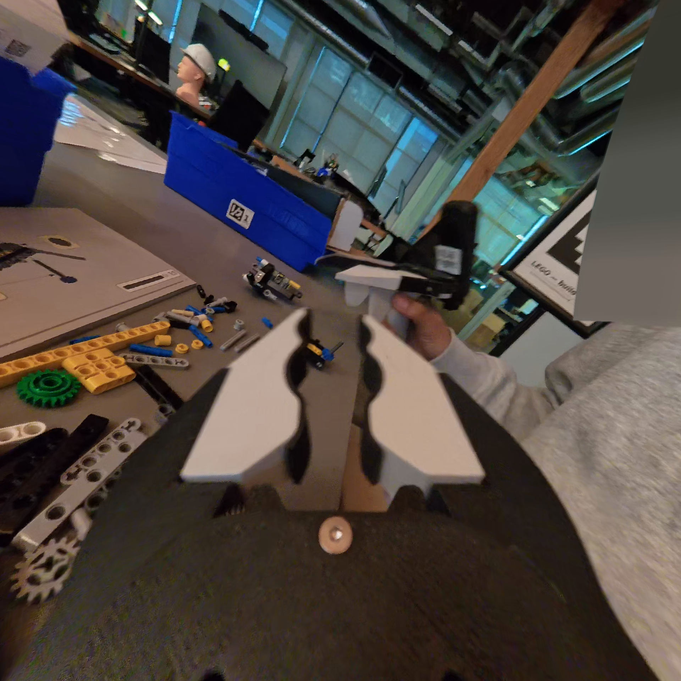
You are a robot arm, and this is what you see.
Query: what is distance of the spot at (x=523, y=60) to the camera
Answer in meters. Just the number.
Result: 2.92
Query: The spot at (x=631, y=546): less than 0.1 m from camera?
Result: nope
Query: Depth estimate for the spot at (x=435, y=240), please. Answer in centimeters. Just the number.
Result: 230
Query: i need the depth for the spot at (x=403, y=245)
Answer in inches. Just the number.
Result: 98
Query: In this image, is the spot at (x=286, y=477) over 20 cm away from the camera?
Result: nope
